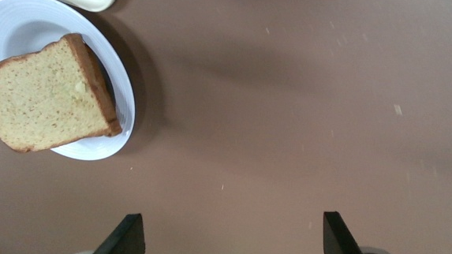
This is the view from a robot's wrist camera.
### The bread: still ahead of the fingertips after they advance 400mm in the direction they face? Reply YES or NO.
NO

### How much lateral travel brings the tool tip in line with the plate @ column 34, row 20?
left: 247mm

### Tell me the horizontal and vertical moves to align the end effector with the bread.
left: 213mm and up: 40mm

### Would the hand remain short of the plate @ column 34, row 20 following a 300mm forward move along its axis? Reply YES or NO.
NO

